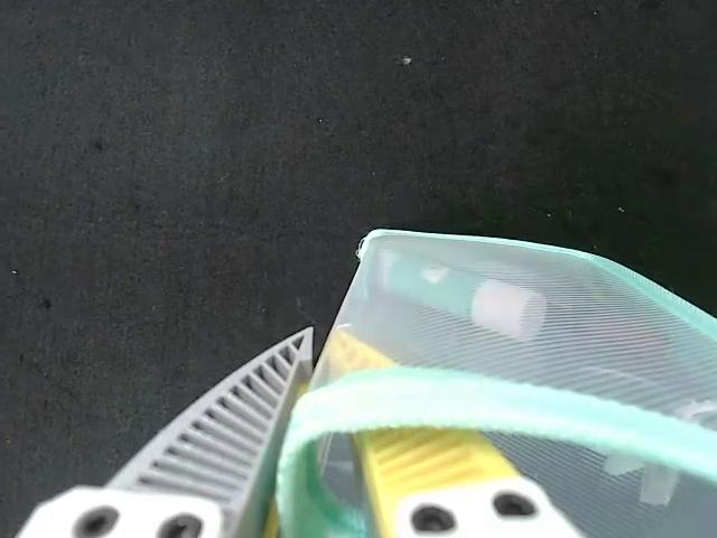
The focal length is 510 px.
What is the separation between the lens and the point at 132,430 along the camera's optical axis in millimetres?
226

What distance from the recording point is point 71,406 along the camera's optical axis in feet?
0.74

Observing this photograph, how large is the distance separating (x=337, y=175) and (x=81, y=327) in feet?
0.43

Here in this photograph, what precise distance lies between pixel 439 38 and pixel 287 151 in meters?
0.08

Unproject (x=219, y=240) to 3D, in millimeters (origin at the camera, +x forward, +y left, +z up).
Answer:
(222, 55, 10)

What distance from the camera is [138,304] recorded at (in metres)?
0.22

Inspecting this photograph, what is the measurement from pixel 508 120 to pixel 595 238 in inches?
2.43

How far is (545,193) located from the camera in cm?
21.6

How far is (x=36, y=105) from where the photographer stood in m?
0.22

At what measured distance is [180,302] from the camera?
0.22 m

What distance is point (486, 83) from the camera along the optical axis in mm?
216

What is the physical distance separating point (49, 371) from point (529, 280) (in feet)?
0.68

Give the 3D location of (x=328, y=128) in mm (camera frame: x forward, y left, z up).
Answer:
(219, 8, 58)

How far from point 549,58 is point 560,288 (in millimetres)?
98

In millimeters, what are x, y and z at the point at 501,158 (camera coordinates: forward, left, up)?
(216, -66, 44)

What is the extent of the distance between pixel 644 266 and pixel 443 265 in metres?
0.09

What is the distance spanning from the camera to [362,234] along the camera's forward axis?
0.722 ft

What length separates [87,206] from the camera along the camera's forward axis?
0.22 metres
